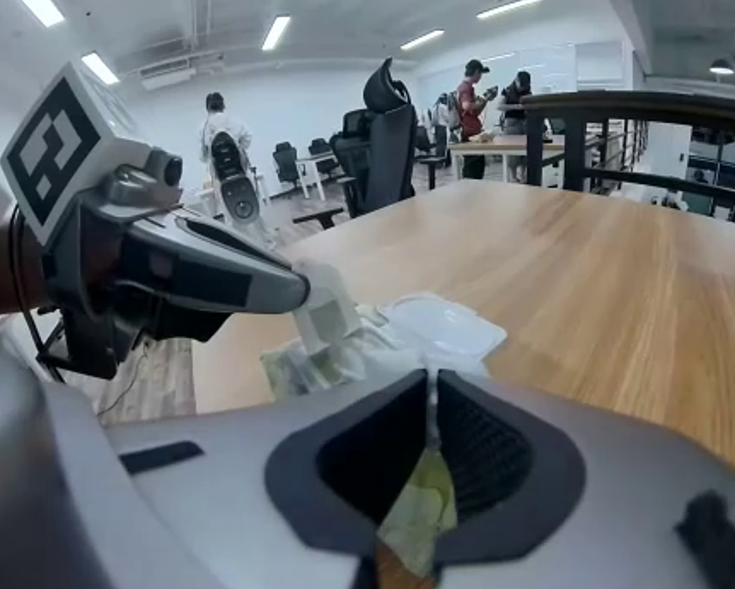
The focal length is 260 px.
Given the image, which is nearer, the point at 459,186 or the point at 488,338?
the point at 488,338

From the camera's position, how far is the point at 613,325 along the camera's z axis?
0.180 meters

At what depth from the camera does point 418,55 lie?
13.622 feet

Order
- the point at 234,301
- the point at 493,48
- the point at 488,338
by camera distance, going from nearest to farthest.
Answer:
the point at 234,301 → the point at 488,338 → the point at 493,48

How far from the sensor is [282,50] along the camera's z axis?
397.3 centimetres

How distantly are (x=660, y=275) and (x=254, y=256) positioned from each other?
1.396 ft

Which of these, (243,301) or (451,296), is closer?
(243,301)

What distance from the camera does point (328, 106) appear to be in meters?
4.858

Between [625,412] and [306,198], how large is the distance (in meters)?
5.345

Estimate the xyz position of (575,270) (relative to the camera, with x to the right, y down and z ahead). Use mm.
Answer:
(259, -21, 258)

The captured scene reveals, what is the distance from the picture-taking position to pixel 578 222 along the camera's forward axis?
13.59 inches

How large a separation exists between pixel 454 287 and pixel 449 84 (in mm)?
5965

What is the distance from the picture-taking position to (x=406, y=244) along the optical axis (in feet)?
1.431

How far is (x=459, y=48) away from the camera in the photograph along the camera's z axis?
11.640 feet

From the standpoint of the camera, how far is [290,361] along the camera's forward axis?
0.177 metres

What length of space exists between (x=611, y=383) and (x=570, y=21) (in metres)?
5.630

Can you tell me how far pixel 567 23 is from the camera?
194.0cm

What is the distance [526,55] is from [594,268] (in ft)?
18.413

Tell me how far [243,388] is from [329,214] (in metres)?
1.143

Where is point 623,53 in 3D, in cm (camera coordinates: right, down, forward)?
(383.4, -371.3, 163.0)

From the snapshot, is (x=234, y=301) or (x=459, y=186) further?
(x=459, y=186)

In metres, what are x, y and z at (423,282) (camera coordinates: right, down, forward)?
(0.072, -0.014, 0.329)

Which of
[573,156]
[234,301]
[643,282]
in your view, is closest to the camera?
[234,301]
